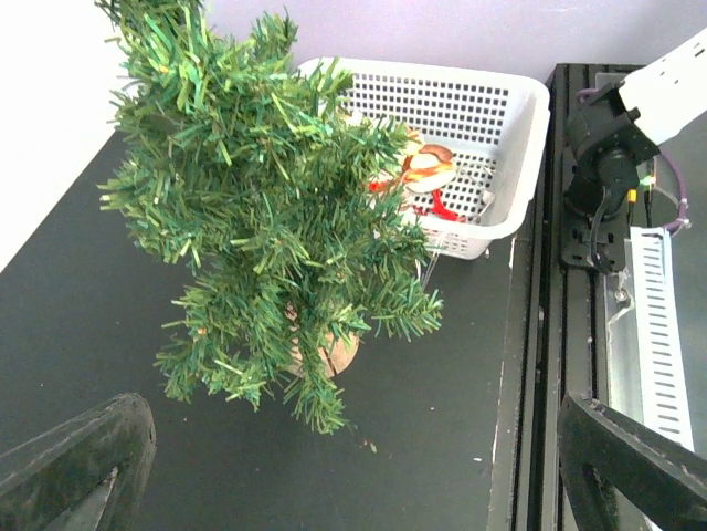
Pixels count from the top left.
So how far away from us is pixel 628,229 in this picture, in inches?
20.8in
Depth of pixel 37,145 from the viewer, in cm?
64.9cm
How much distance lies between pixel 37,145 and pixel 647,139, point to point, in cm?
80.3cm
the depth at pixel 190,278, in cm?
57.1cm
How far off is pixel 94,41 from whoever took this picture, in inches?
28.1in
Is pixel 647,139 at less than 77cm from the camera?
yes
